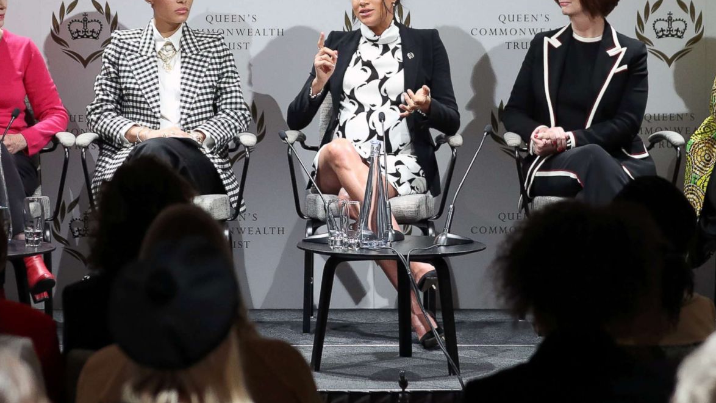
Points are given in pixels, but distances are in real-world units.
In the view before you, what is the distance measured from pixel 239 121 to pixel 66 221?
1.38m

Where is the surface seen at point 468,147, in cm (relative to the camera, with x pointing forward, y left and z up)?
(1002, -52, 26)

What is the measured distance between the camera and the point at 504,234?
994 centimetres

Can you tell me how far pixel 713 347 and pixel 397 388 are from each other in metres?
4.65

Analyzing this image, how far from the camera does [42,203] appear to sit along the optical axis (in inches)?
330

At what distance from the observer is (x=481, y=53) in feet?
32.5

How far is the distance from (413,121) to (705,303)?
4.78 metres

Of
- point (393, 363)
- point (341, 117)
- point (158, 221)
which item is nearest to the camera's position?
point (158, 221)

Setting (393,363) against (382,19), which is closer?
(393,363)

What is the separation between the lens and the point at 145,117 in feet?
29.8

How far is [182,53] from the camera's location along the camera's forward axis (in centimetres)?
917

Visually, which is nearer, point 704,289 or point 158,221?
point 158,221

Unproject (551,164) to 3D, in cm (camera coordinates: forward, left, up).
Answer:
(833, -76, 15)

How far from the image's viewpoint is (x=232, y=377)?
2.61m

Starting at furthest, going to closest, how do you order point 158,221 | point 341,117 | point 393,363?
point 341,117 > point 393,363 > point 158,221

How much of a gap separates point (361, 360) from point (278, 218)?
2.36m

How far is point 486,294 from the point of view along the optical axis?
1009 centimetres

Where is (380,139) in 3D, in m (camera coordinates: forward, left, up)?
(8.90, -0.09, 0.26)

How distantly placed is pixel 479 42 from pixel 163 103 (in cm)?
164

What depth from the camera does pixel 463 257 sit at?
33.0 feet

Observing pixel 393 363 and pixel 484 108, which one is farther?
pixel 484 108

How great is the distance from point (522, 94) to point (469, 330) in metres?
1.03

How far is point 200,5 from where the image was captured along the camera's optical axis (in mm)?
9866
